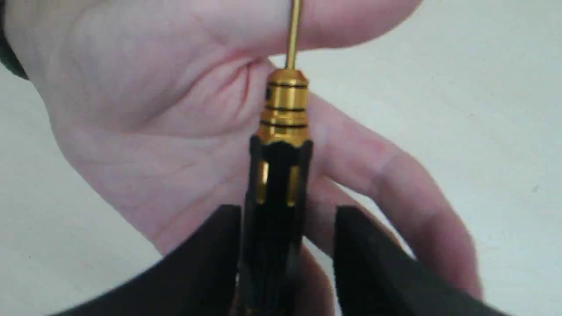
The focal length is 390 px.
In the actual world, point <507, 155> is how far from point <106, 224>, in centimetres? 25.8
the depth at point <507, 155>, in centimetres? 25.0
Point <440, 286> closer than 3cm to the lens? no
